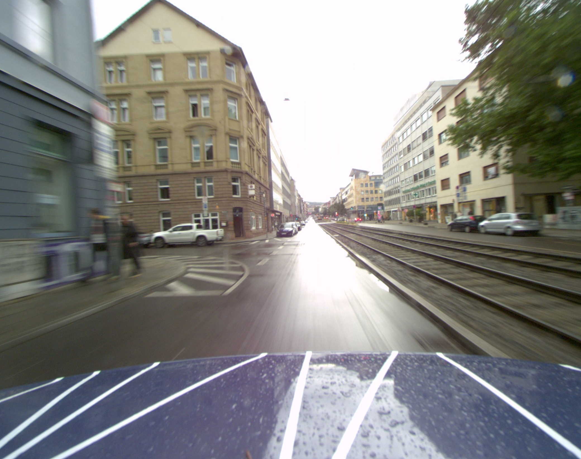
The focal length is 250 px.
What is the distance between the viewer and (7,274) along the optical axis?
17.2ft

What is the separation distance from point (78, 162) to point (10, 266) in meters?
3.17

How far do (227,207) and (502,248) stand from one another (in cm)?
2034

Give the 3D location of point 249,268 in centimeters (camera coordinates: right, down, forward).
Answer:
(-155, 148, 998)

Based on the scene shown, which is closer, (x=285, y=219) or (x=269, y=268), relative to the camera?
(x=269, y=268)

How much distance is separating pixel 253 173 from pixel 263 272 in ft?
66.9

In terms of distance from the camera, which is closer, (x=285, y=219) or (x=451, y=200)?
(x=451, y=200)

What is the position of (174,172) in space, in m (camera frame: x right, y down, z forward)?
(-10.52, -5.19, 24.02)

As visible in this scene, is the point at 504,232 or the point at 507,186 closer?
the point at 504,232

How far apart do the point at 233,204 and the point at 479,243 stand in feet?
63.8

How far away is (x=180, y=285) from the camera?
24.8 feet

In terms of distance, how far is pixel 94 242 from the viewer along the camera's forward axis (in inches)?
271

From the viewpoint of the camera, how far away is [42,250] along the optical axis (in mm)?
6272

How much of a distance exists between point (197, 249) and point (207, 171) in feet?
28.0

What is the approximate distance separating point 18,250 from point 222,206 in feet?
61.4

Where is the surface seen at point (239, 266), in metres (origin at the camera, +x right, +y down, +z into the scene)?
(-2.01, 1.48, 10.36)

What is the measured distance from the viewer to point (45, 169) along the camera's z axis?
23.2 ft

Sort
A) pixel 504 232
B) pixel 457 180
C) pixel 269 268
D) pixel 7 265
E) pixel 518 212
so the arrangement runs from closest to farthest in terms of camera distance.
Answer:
1. pixel 7 265
2. pixel 269 268
3. pixel 504 232
4. pixel 518 212
5. pixel 457 180

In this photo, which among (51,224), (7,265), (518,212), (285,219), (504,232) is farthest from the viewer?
(285,219)

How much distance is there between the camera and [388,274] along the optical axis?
7.71 metres

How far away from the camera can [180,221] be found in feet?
79.7

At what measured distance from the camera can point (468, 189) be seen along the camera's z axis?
76.9 ft

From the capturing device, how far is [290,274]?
8319 millimetres
